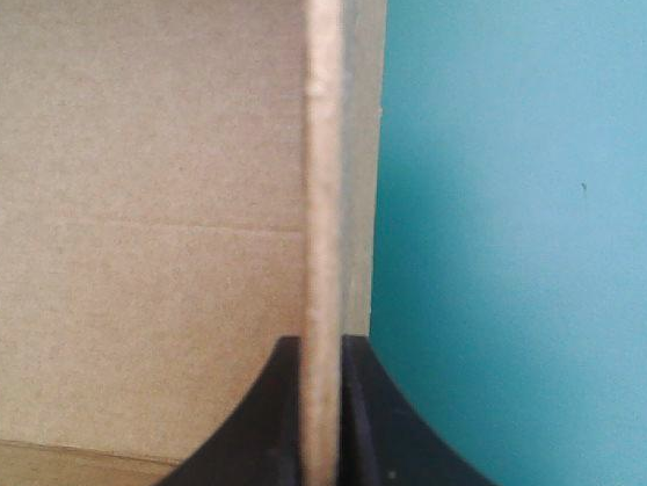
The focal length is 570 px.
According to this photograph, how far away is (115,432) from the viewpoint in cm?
19.3

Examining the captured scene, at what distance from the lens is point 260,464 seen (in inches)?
2.93

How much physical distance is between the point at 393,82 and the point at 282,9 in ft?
0.510

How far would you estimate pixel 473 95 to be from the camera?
300mm

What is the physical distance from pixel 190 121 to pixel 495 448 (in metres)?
0.213

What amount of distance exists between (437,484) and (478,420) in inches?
9.13

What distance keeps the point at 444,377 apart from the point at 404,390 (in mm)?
22

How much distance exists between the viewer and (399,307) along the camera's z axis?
0.300 metres

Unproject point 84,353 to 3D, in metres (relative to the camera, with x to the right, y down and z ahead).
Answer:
(-0.079, 0.036, 0.191)

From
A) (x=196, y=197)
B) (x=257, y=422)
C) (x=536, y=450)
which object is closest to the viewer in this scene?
(x=257, y=422)

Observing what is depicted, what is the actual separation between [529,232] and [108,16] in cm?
21.1

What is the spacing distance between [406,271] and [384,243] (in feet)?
0.063

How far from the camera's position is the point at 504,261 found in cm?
28.9

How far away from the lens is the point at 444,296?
29.5 cm

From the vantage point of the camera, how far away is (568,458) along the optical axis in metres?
0.273

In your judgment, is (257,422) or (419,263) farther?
(419,263)

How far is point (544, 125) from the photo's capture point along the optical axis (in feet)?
0.944

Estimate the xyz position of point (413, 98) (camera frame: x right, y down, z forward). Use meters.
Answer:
(0.049, -0.079, 0.309)

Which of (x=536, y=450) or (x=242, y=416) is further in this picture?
(x=536, y=450)

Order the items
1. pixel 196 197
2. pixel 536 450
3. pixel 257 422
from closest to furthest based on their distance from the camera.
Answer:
1. pixel 257 422
2. pixel 196 197
3. pixel 536 450

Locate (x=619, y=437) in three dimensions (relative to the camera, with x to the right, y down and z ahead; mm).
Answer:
(135, 88, 267)

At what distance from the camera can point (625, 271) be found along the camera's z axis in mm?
271

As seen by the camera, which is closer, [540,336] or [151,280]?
[151,280]
